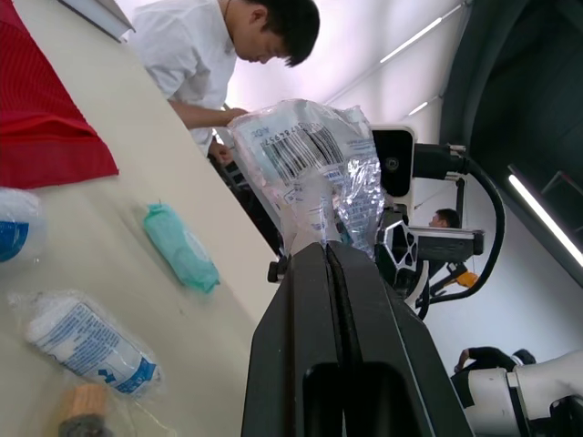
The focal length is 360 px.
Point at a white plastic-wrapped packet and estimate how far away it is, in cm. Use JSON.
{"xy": [64, 323], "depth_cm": 18.2}
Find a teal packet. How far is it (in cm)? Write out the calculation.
Pixel: (177, 243)
Endpoints: (150, 205), (210, 290)
Size in pixels = sqrt((210 - 150)^2 + (290 - 205)^2) = 104 px
Actual size: about 10.1 cm
Depth = focal length * actual size / size in pixels = 360 * 10.1 / 104 = 35.0 cm
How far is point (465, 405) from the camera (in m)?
0.326
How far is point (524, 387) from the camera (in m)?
0.317
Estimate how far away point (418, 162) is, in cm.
22.0
